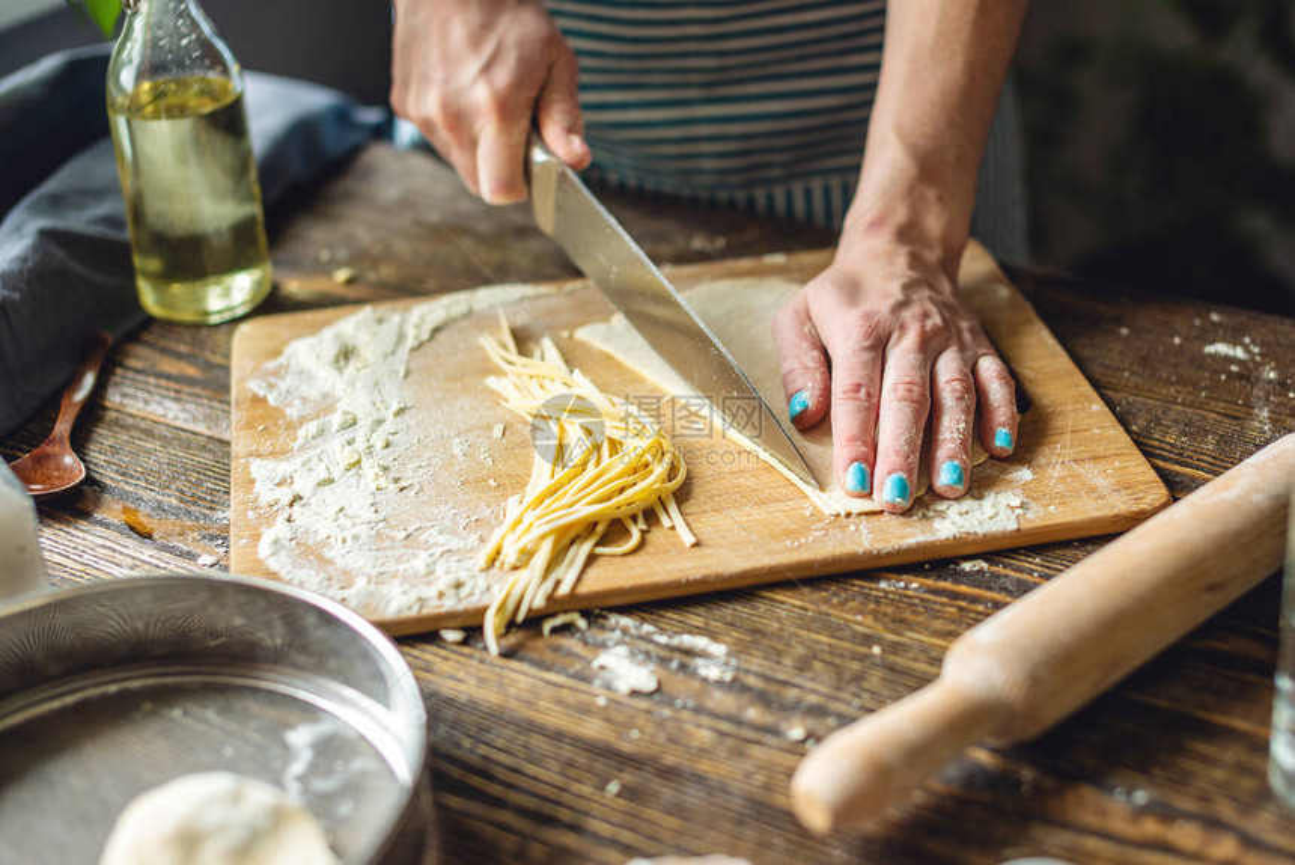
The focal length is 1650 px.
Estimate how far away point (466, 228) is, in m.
0.94
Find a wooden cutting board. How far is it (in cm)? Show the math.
Position in the image: (720, 478)
Edge pixels: (238, 455), (1157, 478)
Apparent span = sqrt((1157 - 238)^2 + (478 - 455)^2) = 919 px
Real span: about 39.2 cm
Distance = focal length * real span / apparent span = 1650 * 39.2 / 919 = 70.4 cm
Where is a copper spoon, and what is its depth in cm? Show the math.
Position in the image: (59, 443)
Edge pixels: (36, 496), (104, 333)
Apparent span = sqrt((104 - 36)^2 + (496 - 333)^2) = 177 px
Real span: about 7.8 cm
Distance = focal length * real span / apparent span = 1650 * 7.8 / 177 = 72.7 cm
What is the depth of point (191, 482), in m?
0.72
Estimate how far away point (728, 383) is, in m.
0.74
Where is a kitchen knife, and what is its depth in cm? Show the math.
Position in the image: (652, 302)
Edge pixels: (526, 160), (812, 485)
Apparent span = sqrt((812 - 526)^2 + (485 - 160)^2) = 433 px
Real span: about 20.3 cm
Distance = focal length * real span / apparent span = 1650 * 20.3 / 433 = 77.4 cm
